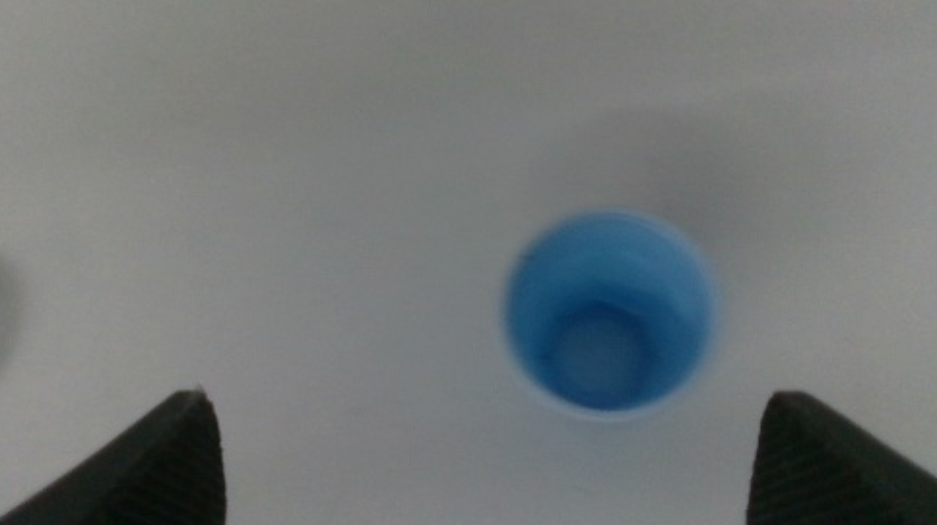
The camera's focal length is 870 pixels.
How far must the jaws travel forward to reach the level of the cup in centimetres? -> 22 centimetres.
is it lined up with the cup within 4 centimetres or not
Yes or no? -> No.
